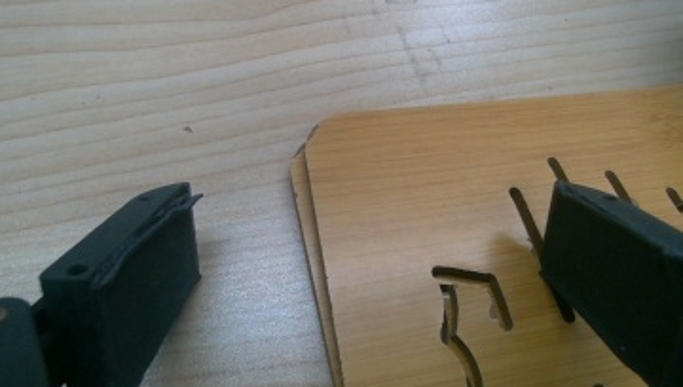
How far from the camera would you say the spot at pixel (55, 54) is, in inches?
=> Approx. 5.0 in.
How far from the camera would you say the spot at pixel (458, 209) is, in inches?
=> Approx. 4.2 in.
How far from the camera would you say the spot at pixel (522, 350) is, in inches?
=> Approx. 3.7 in.
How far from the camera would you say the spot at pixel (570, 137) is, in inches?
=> Approx. 4.8 in.
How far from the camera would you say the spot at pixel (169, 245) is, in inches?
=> Approx. 3.0 in.
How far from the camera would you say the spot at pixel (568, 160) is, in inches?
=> Approx. 4.7 in.
